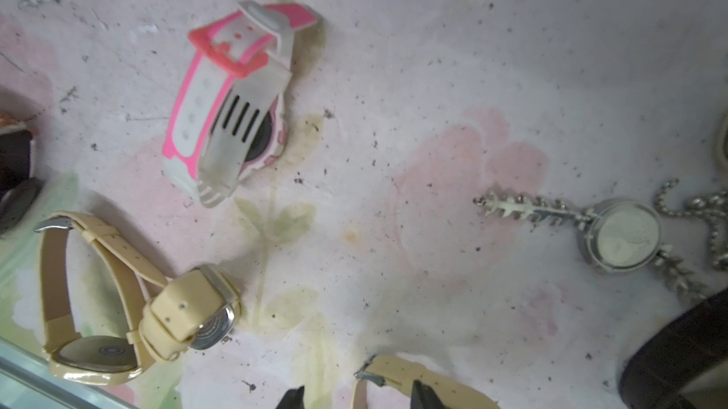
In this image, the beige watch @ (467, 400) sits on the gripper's right.
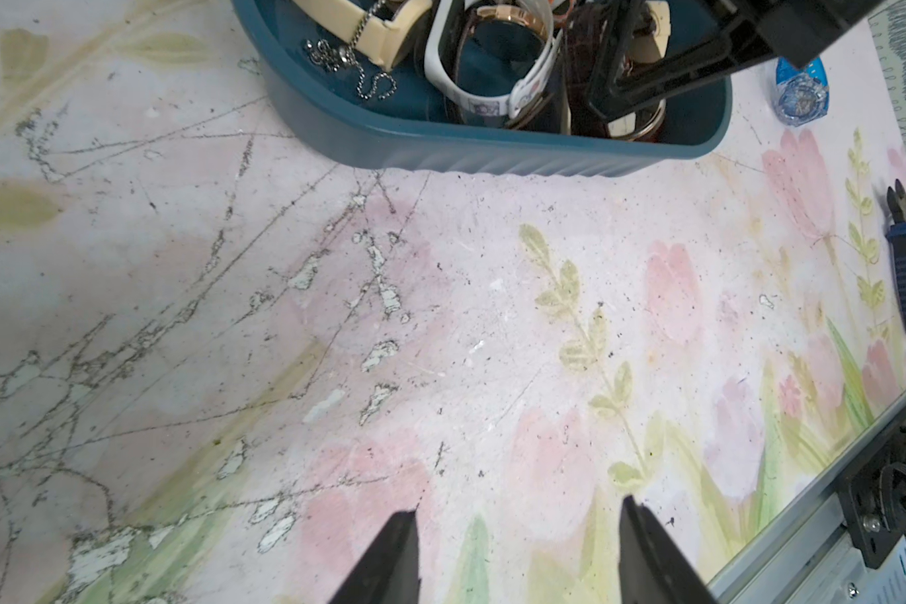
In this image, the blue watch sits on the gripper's right.
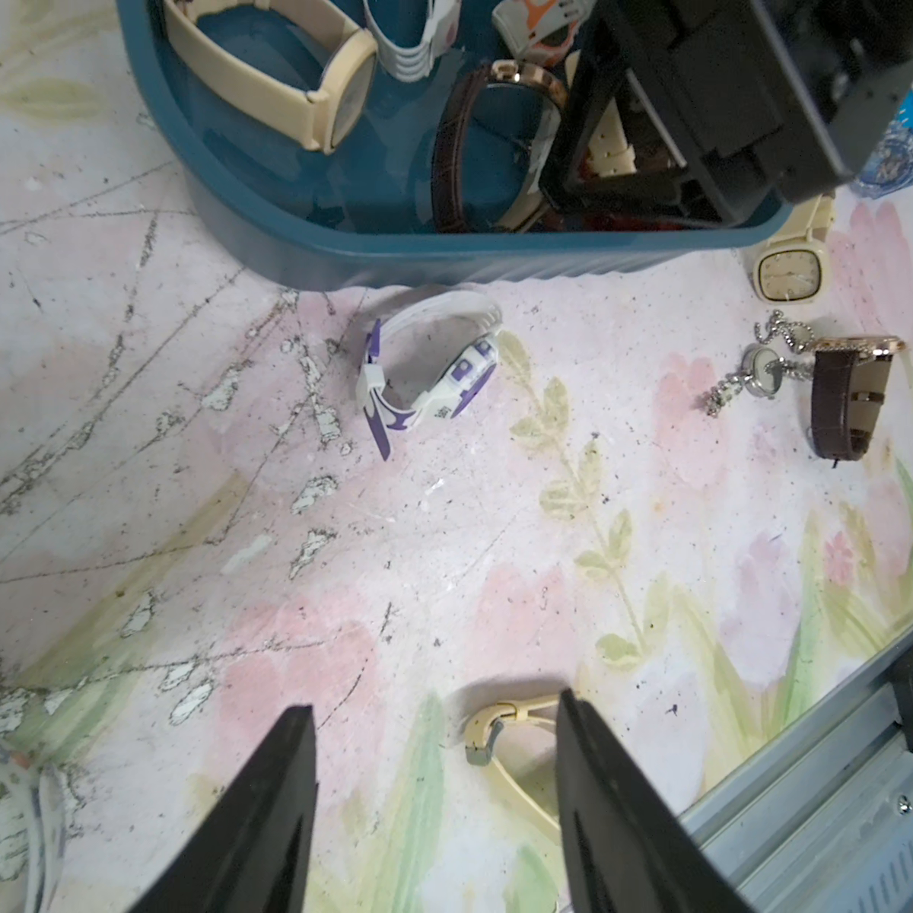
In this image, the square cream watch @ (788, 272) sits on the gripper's right.
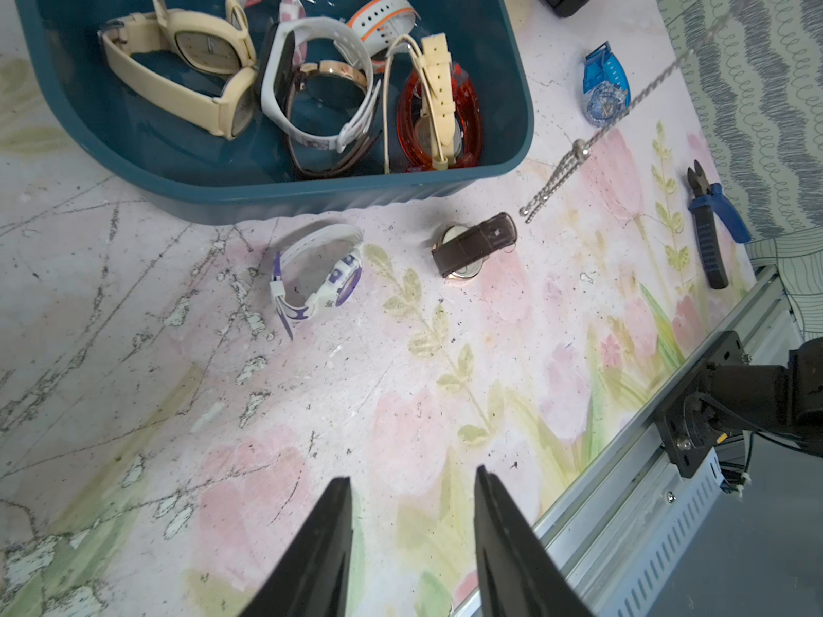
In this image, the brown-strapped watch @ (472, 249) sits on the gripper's right.
